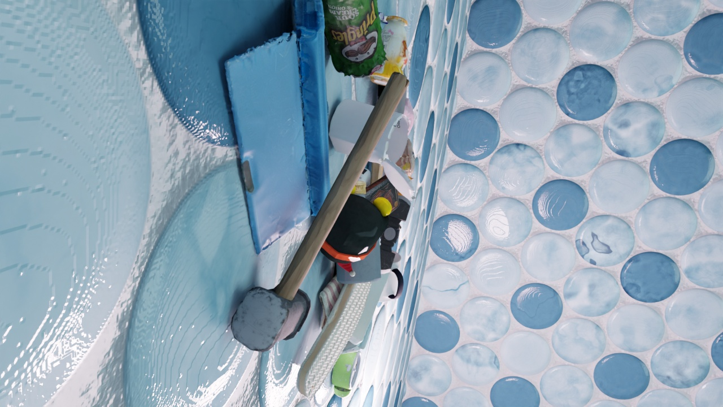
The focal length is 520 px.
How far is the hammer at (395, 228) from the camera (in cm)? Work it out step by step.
Edge pixels: (401, 196), (384, 270)
Real size across the line of sight ≈ 16.5 cm
Size in pixels = √((401 - 384)² + (270 - 196)²) = 76 px
Distance from the camera = focal length · real size / size in pixels = 520 · 16.5 / 76 = 112.9 cm
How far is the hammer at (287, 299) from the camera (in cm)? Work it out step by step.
Edge pixels: (408, 81), (237, 341)
Real size across the line of sight ≈ 33.5 cm
Size in pixels = √((408 - 237)² + (341 - 81)²) = 311 px
Distance from the camera = focal length · real size / size in pixels = 520 · 33.5 / 311 = 56.0 cm
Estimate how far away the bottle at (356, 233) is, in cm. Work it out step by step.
Edge pixels: (359, 194), (347, 283)
Real size across the line of sight ≈ 14.5 cm
Size in pixels = √((359 - 347)² + (283 - 194)²) = 90 px
Distance from the camera = focal length · real size / size in pixels = 520 · 14.5 / 90 = 83.8 cm
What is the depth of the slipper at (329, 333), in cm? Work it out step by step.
Edge pixels: (364, 282), (303, 395)
Real size across the line of sight ≈ 21.3 cm
Size in pixels = √((364 - 303)² + (395 - 282)²) = 128 px
Distance from the camera = focal length · real size / size in pixels = 520 · 21.3 / 128 = 86.5 cm
